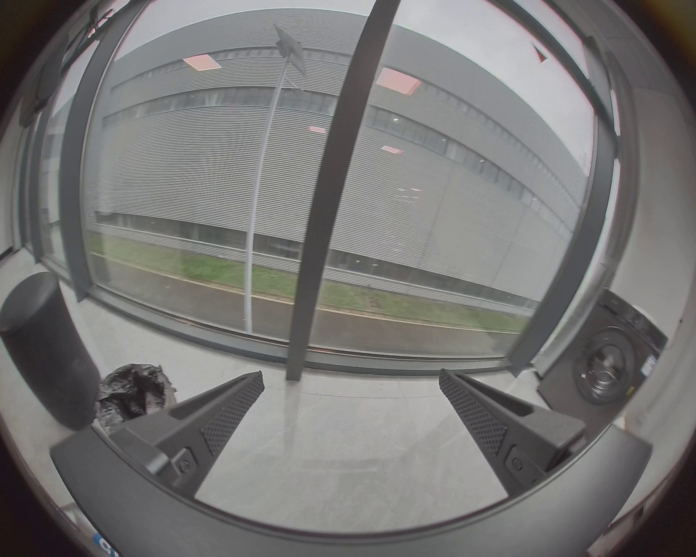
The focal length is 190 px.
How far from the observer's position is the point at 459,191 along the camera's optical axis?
0.564 m

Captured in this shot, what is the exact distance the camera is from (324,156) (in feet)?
1.272

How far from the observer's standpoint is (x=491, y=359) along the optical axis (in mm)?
1036

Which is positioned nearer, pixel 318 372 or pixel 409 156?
pixel 409 156

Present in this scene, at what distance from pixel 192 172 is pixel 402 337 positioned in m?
1.113

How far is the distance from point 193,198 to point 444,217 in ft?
3.013

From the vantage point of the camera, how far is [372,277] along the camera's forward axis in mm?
701

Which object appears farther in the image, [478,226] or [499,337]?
[499,337]

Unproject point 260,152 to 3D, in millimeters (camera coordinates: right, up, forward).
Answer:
(-282, 411, 506)

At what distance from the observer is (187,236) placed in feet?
1.952

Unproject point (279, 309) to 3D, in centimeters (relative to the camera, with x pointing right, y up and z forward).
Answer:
(-28.4, -12.1, 75.7)

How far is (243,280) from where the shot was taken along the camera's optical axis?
0.692 m

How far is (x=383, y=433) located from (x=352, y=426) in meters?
0.125

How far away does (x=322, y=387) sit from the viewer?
0.723 meters

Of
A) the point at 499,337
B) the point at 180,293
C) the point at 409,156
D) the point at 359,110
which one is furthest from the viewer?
the point at 499,337

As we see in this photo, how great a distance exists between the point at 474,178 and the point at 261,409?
1.126 metres

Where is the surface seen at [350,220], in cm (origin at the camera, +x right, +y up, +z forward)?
(1.0, 19.4, 60.3)

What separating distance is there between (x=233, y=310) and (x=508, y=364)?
5.701 feet

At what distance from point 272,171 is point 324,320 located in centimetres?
59.6

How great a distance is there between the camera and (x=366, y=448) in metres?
0.524

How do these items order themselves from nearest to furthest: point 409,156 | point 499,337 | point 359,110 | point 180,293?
point 359,110
point 409,156
point 180,293
point 499,337

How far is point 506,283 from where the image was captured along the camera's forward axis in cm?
75.9
